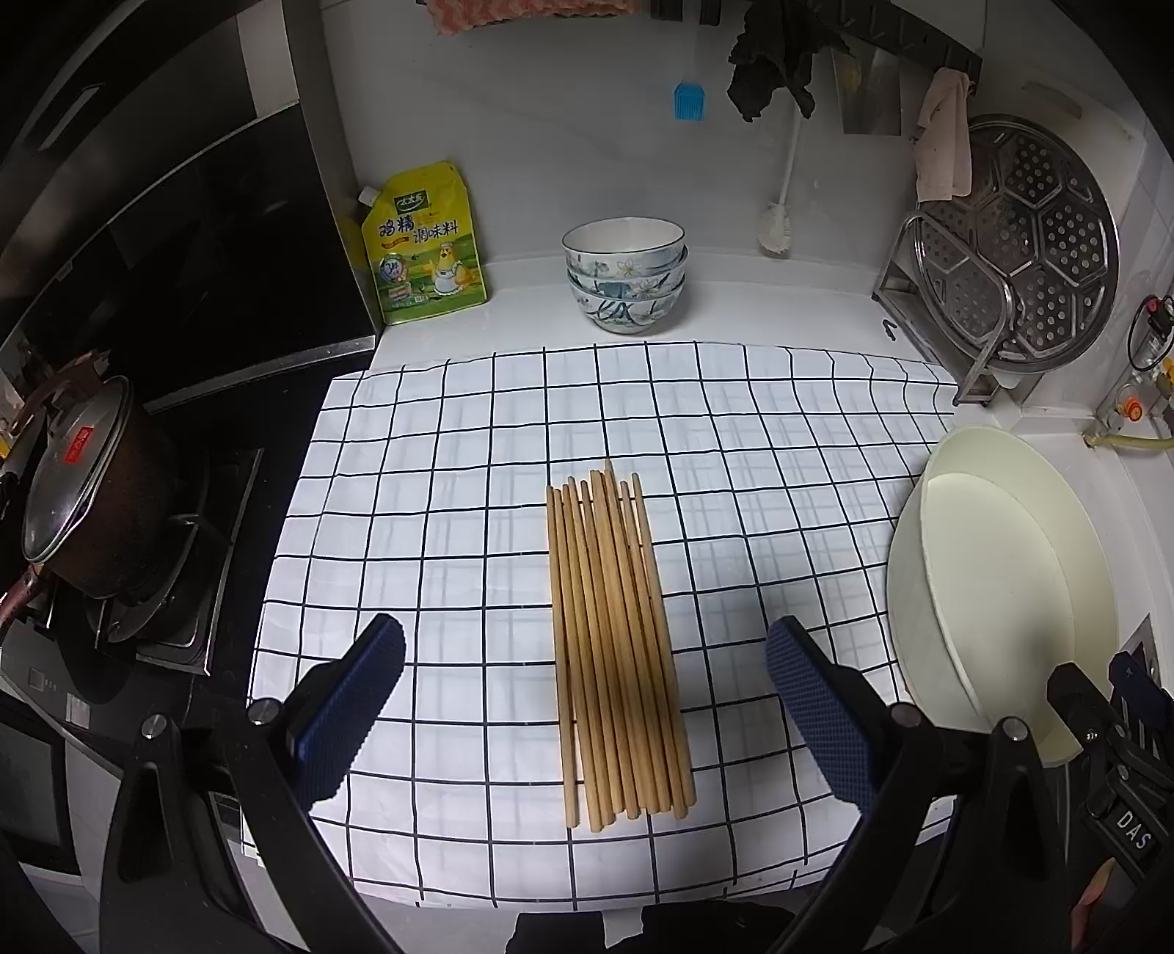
<question>I need the width of the chopsticks at (617,646). Reply in plain English.</question>
<answer>Edge to edge, the chopsticks at (617,646) spans 7.3 cm.</answer>
<question>Between the seasoning pouch at (425,246) and the checked cloth at (441,514), which is at greater depth? Reply in plain English.</question>
<answer>In terms of distance to the camera, between the seasoning pouch at (425,246) and the checked cloth at (441,514) the larger belongs to the seasoning pouch.</answer>
<question>Could you estimate how far the chopsticks at (617,646) is from the camera? Reply in plain English.</question>
<answer>The camera is separated from the chopsticks at (617,646) by 27.0 cm.</answer>
